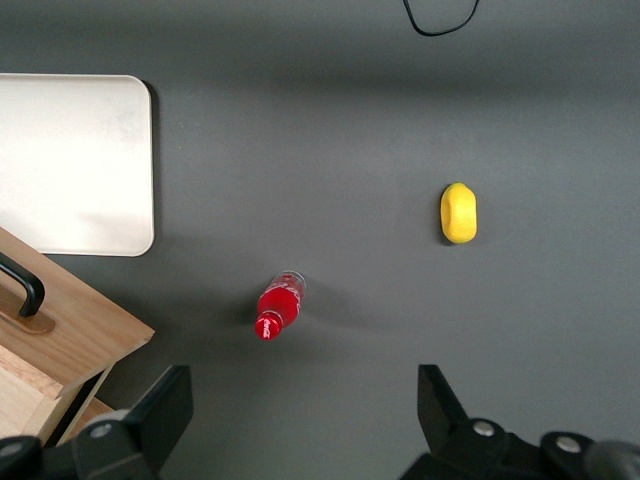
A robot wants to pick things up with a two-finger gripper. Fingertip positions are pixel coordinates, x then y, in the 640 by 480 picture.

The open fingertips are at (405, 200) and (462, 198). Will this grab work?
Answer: No

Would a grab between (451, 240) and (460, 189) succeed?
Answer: No

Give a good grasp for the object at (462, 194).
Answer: [[435, 198], [479, 227]]

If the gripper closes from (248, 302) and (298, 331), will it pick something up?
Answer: Yes

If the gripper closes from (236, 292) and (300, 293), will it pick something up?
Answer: No

